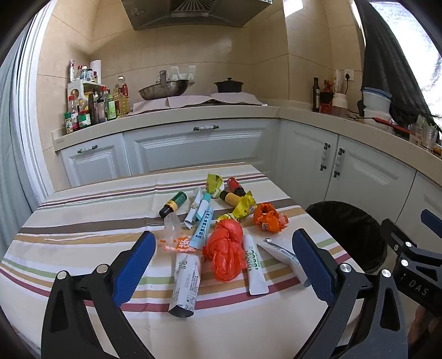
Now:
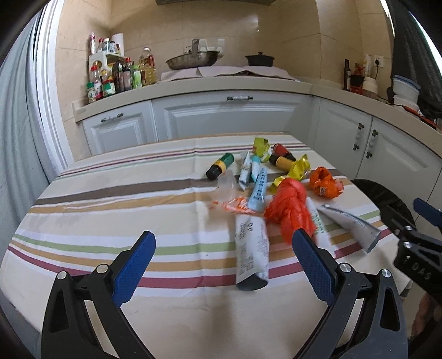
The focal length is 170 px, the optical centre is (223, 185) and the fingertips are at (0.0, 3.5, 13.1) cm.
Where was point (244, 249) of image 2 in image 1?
[176, 284]
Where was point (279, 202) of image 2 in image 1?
[210, 244]
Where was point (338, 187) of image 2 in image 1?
[281, 221]
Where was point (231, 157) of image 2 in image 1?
[183, 196]
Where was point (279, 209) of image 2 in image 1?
[210, 249]
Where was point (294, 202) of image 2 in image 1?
[222, 244]
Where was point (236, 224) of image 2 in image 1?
[176, 261]
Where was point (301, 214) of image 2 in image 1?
[226, 256]
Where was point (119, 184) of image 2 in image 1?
[89, 220]
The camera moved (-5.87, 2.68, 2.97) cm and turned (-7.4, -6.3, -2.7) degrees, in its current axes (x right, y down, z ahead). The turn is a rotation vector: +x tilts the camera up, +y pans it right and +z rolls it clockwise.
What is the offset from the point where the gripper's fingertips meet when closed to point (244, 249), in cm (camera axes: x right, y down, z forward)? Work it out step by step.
In image 1: (176, 284)
Lens distortion: too large to triangulate
Depth: about 15.1 cm
Right of the camera: about 1.9 cm
Down from the camera: about 6.0 cm
From the fingertips = (right, down, depth) - fingertips = (1.9, 6.0, 15.1) - (0.0, 3.5, 13.1) = (1.9, 2.5, 2.0) cm
Between the fingers? no
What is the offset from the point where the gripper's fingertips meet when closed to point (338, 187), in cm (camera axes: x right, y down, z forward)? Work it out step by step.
In image 1: (281, 221)
Lens distortion: too large to triangulate
Depth: about 21.4 cm
Right of the camera: about 17.4 cm
Down from the camera: about 0.2 cm
From the fingertips = (right, down, depth) - fingertips = (17.4, 0.2, 21.4) - (0.0, 3.5, 13.1) = (17.4, -3.3, 8.3) cm
Between the fingers? no
